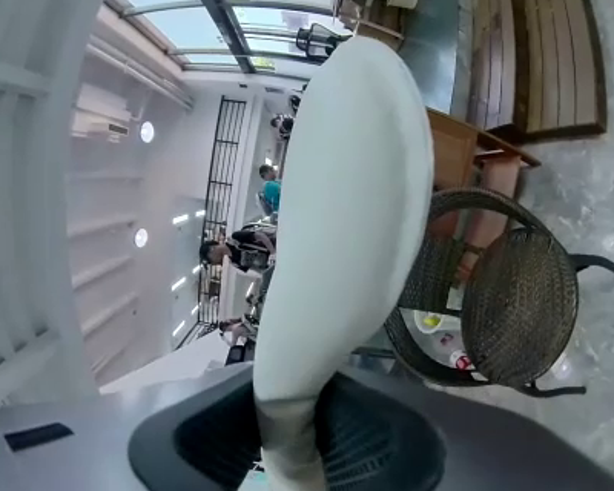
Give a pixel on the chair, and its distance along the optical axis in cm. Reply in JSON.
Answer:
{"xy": [507, 286], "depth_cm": 52.1}

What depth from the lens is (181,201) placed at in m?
7.30

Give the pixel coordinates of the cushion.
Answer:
(344, 201)

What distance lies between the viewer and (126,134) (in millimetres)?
4731

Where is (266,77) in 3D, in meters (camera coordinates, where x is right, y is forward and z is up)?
(-1.039, 5.383, 4.474)

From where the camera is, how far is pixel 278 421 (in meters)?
0.08

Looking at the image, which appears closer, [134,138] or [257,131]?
[134,138]

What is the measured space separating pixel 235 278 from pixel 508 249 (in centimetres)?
746.1

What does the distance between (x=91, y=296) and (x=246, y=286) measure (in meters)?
4.64

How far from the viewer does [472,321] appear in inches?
24.60

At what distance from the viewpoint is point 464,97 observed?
1037mm

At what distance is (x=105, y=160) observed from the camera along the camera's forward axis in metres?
4.61

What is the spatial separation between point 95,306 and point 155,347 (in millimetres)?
2877

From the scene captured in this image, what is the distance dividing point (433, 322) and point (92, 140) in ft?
23.36

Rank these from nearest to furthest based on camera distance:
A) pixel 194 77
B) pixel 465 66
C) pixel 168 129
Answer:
pixel 465 66 < pixel 194 77 < pixel 168 129

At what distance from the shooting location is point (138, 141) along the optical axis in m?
5.63

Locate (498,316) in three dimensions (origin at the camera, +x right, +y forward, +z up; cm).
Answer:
(53.2, 52.7, -19.2)

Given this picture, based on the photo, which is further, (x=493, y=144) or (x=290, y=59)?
(x=290, y=59)

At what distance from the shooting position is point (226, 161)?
716.7 cm
